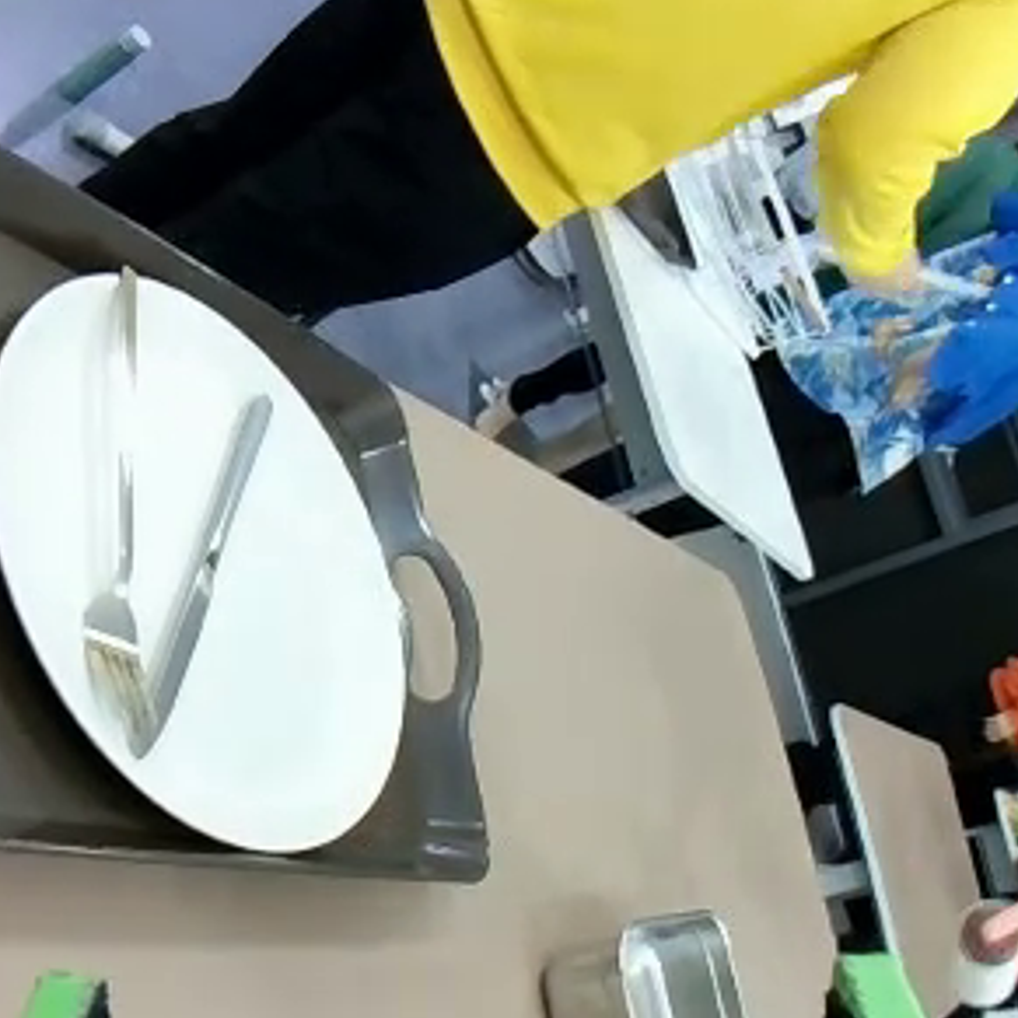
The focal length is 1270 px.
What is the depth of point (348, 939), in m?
0.55
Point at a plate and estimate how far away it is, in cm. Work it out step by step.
Location: (281, 739)
Endpoints: (56, 291), (331, 842)
Size in the image = √((331 - 56)² + (842 - 291)²) = 616 px
Physical size ≈ 25.1 cm
Depth = focal length × physical size / size in the image = 1270 × 25.1 / 616 = 51.7 cm
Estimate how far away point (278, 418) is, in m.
0.60
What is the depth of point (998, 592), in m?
4.18
